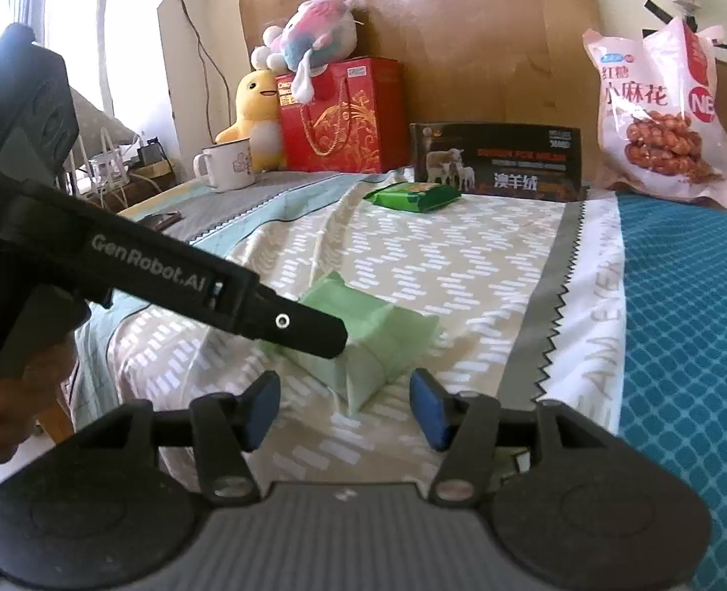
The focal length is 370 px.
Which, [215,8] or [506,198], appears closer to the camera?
[506,198]

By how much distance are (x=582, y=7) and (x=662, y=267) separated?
17.01 inches

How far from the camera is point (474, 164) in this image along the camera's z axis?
1.290 ft

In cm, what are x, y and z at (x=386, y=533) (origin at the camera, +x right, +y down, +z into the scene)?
(0.4, 3.5, 4.7)

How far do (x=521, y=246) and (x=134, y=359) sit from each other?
0.283 meters

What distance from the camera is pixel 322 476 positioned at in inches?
5.18

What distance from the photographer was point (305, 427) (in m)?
0.153

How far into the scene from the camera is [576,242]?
260 mm

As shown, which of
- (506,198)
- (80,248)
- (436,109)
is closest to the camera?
(80,248)

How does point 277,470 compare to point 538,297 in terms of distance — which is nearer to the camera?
point 277,470

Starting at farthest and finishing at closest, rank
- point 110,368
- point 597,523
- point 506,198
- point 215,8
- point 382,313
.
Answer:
point 215,8
point 506,198
point 110,368
point 382,313
point 597,523

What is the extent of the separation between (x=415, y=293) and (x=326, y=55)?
19.94 inches

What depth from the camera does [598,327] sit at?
168 mm

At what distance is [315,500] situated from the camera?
0.054 m

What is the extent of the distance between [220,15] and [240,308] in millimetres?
994

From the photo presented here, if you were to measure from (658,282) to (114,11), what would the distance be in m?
1.306

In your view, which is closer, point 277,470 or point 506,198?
point 277,470

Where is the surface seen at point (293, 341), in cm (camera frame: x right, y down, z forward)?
(-2.5, 1.7, 13.5)

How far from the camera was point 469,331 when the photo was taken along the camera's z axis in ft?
0.616

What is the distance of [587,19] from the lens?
0.356 m

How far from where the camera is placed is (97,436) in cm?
6.2

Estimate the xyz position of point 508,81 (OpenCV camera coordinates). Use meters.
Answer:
(0.233, -0.335, 0.489)

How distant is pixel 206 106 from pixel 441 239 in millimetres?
845
